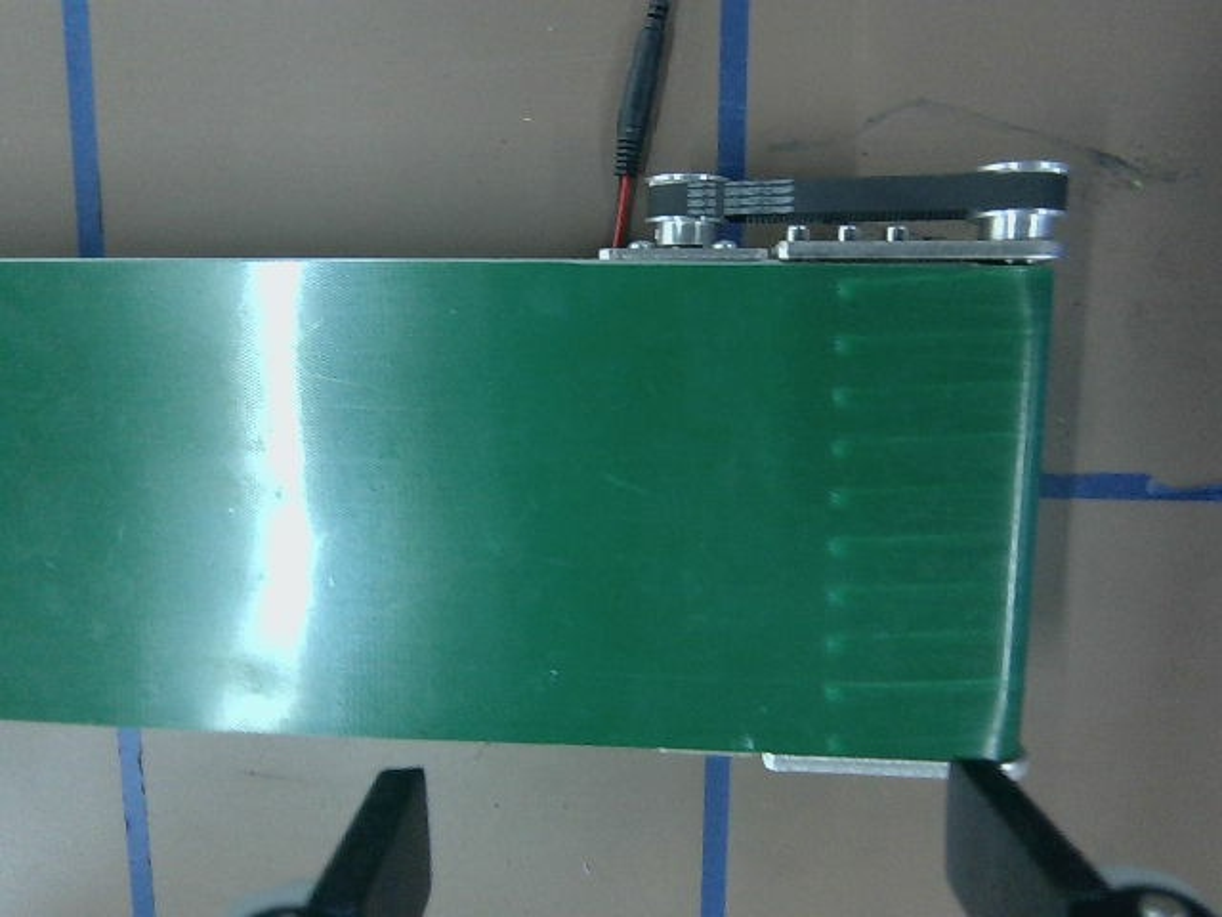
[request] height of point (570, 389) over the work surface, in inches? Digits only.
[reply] 2.6
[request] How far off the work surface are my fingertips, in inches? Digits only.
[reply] 7.2
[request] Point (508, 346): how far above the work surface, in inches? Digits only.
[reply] 2.6
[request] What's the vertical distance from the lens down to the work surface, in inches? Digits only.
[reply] 13.1
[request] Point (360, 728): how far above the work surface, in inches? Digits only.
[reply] 2.8
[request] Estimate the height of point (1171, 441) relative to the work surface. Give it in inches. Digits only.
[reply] 0.0
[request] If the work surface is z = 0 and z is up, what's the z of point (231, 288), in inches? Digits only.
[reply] 2.6
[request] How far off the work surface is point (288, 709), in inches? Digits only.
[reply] 2.7
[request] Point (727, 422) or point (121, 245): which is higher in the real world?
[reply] point (727, 422)
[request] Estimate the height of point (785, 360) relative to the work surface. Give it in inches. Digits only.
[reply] 2.7
